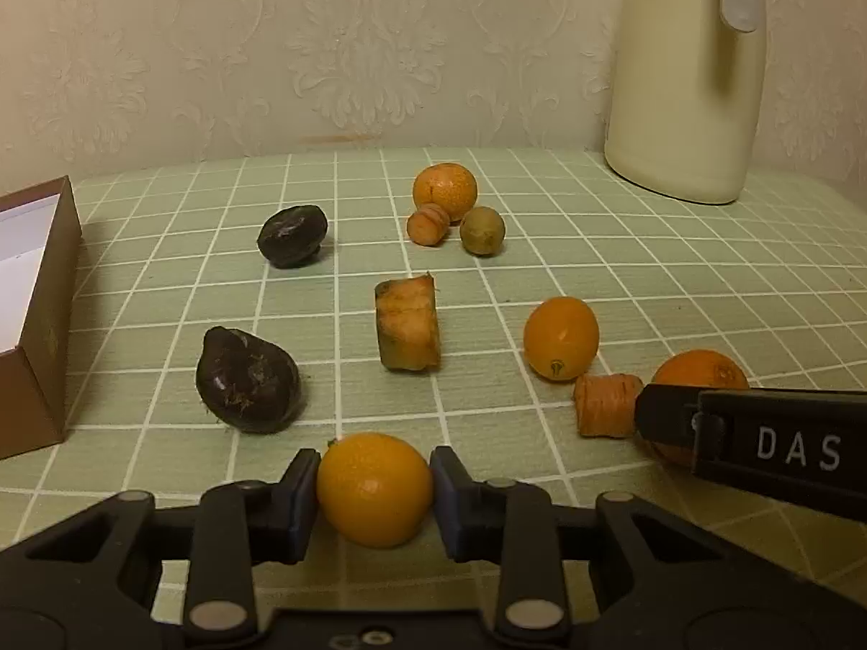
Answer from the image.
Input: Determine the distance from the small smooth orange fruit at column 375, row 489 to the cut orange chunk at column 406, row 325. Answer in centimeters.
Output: 7.8 centimeters
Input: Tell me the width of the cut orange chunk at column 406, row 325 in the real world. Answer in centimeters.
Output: 2.3 centimeters
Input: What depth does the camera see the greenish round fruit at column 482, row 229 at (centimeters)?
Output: 27.2 centimeters
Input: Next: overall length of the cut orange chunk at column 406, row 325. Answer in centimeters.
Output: 3.6 centimeters
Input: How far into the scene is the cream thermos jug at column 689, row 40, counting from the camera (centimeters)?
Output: 29.3 centimeters
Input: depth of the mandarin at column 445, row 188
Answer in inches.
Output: 11.8 inches
